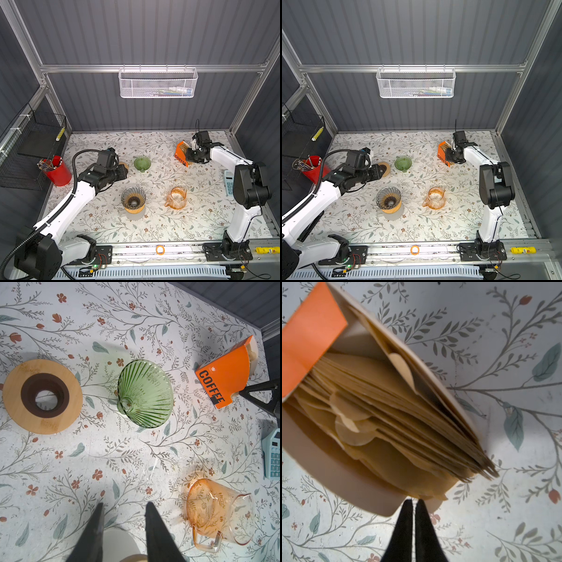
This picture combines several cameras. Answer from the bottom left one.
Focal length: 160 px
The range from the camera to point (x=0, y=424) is 8 in.
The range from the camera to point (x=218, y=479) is 16 in.
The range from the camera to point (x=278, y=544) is 19 in.
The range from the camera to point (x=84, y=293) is 11 in.
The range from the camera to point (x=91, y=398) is 10 in.
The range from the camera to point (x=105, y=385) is 11 in.
